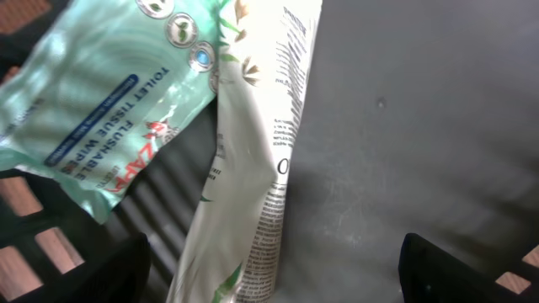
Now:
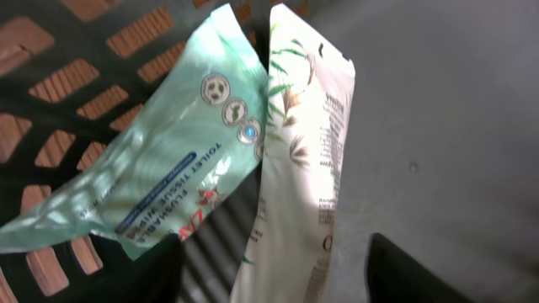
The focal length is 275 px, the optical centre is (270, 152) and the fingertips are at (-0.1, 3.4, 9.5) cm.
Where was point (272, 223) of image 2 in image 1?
[229, 158]
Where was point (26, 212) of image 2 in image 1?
out of view
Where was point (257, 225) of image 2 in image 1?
[215, 164]
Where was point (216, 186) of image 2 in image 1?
[167, 118]
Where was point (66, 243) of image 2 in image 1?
out of view
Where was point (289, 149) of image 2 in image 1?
[241, 67]
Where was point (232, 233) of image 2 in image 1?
[187, 178]
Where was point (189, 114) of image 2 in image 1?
[124, 25]
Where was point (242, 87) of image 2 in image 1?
[189, 1]
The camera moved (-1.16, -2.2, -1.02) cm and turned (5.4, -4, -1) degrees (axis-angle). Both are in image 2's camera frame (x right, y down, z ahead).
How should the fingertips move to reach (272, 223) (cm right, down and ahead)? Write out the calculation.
Same point in image 1: (229, 158)
Lens distortion: small
Without the rotation = (229, 158) rotated by (-5.4, 4, 1) degrees = (248, 183)
Disparity in y = 183 − 223 = -40 px
Pixels from centre = 183 − 152 = 31 px
Depth = (focal length × move down − pixels from centre × move ahead) ÷ disparity = (275 × (-2.2) − 31 × (-1.02)) ÷ (-40) = (-605 − (-31.62)) ÷ (-40) = -573.38 ÷ (-40) = 14.3 cm
Right of the camera = (x − centre x) × depth ÷ focal length = (272 − 270) × 14.3 ÷ 275 = 0.1 cm
Down from the camera = (y − centre y) × depth ÷ focal length = (223 − 152) × 14.3 ÷ 275 = 3.7 cm
From the fingertips = (right, down, depth) − fingertips = (0.1, 3.7, 14.3) − (-0.1, 3.4, 9.5) = (0.2, 0.3, 4.8) cm
Between the fingers? no
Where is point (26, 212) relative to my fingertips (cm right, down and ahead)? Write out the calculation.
Same point in image 1: out of view, so can't triangulate
Depth by eye ≈ 11.0 cm
Right of the camera ≈ -9.9 cm
Down from the camera ≈ 2.5 cm
From the fingertips = (right, down, depth) − fingertips = (-9.9, 2.5, 11.0) − (-0.1, 3.4, 9.5) = (-9.8, -0.9, 1.5) cm
Between the fingers? no
